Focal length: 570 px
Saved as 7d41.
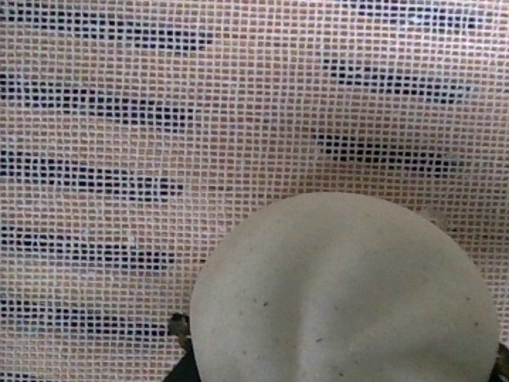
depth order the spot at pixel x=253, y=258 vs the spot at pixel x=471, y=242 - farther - the spot at pixel x=471, y=242
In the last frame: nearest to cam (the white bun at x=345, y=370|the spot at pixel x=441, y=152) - the white bun at x=345, y=370
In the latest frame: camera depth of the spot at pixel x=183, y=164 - 10.6 cm
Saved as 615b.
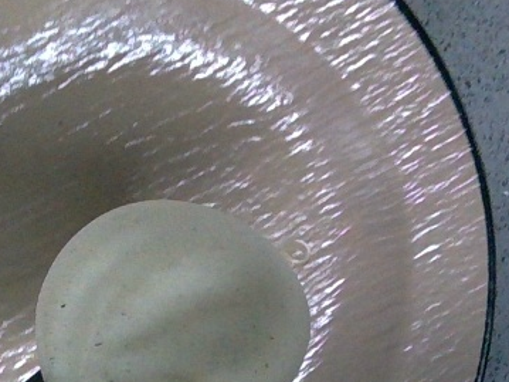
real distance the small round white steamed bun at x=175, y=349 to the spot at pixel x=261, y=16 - 11.7 cm
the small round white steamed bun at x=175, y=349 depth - 7.4 cm
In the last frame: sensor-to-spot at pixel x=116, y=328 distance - 7.4 cm
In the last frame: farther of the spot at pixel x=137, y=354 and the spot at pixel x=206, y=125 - the spot at pixel x=206, y=125
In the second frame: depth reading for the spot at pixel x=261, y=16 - 16.7 cm
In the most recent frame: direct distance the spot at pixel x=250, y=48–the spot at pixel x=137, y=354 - 11.7 cm
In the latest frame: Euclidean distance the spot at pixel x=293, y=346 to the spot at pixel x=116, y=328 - 2.5 cm
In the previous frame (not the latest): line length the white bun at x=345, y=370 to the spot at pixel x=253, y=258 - 2.0 cm
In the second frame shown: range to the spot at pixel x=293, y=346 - 8.1 cm
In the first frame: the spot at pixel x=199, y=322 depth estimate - 8.2 cm
